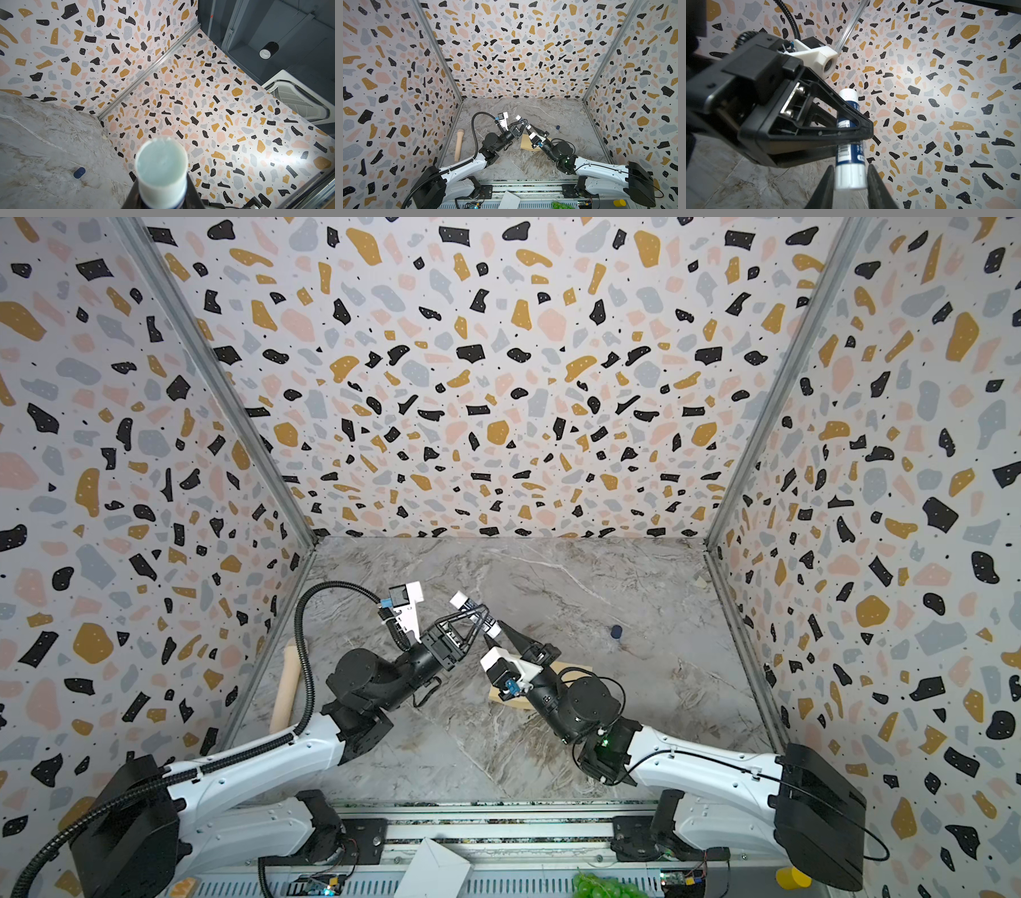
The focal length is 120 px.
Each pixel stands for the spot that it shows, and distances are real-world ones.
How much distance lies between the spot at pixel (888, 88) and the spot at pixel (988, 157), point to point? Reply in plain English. Best guess: 18 inches.
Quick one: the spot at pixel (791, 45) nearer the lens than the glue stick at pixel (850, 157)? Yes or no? No.
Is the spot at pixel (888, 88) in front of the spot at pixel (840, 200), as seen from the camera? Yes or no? No.
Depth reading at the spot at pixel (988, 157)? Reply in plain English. I'd estimate 17 inches.
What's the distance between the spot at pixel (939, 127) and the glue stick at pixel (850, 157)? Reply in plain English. roughly 23 inches
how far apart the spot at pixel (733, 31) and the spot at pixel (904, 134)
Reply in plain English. Somewhere around 33 inches.
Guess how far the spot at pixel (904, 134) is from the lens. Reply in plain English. About 23 inches.
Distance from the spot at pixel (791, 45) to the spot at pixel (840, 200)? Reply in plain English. 20 inches
